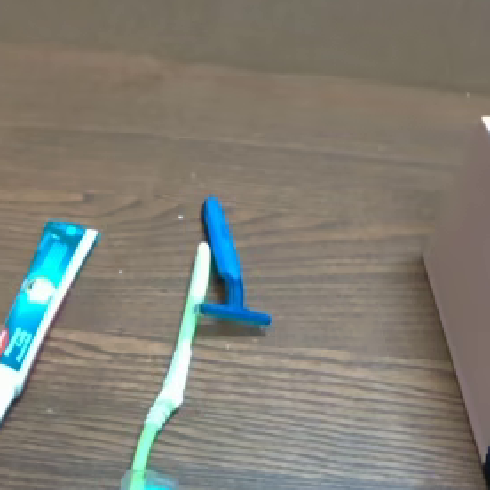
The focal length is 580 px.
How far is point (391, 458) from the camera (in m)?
0.266
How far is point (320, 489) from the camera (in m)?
0.251
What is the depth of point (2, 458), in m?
0.248
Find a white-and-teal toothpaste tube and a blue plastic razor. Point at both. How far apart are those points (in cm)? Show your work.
White-and-teal toothpaste tube: at (68, 242), depth: about 34.2 cm
Blue plastic razor: at (229, 311), depth: about 31.4 cm
Offset in the image plane: about 10.2 cm
Depth offset = 34.2 - 31.4 = 2.8 cm
Distance = sqrt(offset in the image plane^2 + depth offset^2) = sqrt(10.2^2 + 2.8^2) = 10.6 cm
